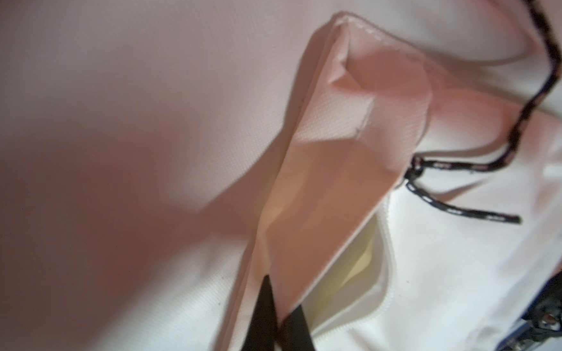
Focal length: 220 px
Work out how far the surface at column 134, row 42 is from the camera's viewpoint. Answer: Approx. 7.1 centimetres
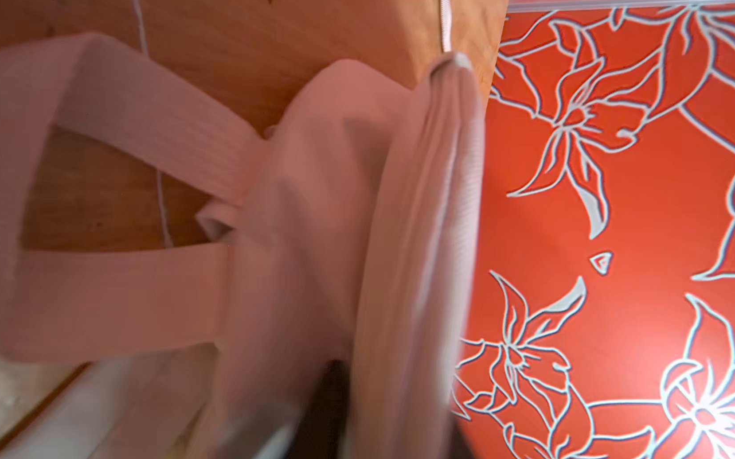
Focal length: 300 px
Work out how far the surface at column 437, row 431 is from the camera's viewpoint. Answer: Approx. 6.2 centimetres
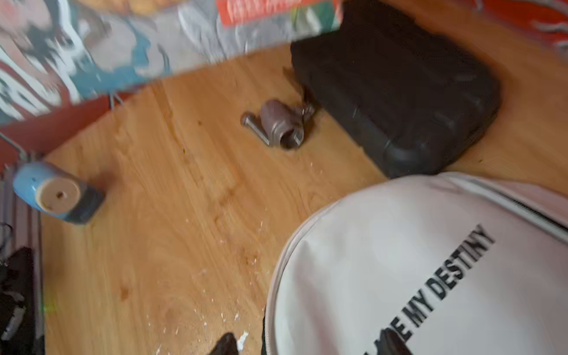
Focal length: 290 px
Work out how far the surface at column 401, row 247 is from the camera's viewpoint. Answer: Approx. 24.6 centimetres
